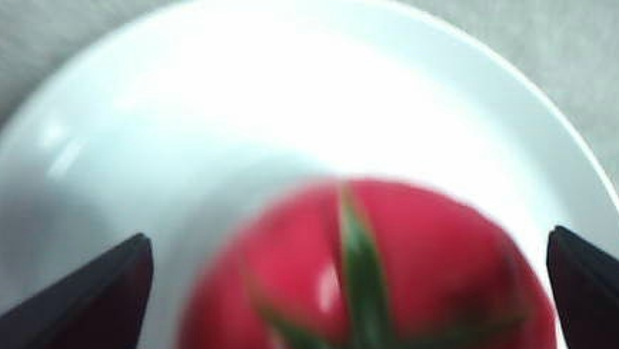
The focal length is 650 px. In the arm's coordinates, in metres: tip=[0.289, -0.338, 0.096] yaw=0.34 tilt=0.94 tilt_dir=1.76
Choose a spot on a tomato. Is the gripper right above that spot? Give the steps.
Tomato: at (369, 313)
Going straight down, the gripper lands at: (352, 257)
Gap right in the picture ≈ 0.004 m
Gap up in the picture ≈ -0.011 m
Picture right, in the arm's axes = (cos(yaw), sin(yaw)) = (cos(0.34), sin(0.34)) = (0.943, 0.333)
Picture up, in the arm's axes = (-sin(yaw), cos(yaw)) = (-0.333, 0.943)
Move = gap right × picture right + gap up × picture up = 0.004 × (0.943, 0.333) + (-0.011) × (-0.333, 0.943) = (0.007, -0.009) m
Target = tip + move = (0.289, -0.338) + (0.007, -0.009) = (0.296, -0.347) m
Length of the move = √(0.007² + (-0.009)²) = 0.011 m
Lined up (within 0.02 m)? 0.011 < 0.02, so yes
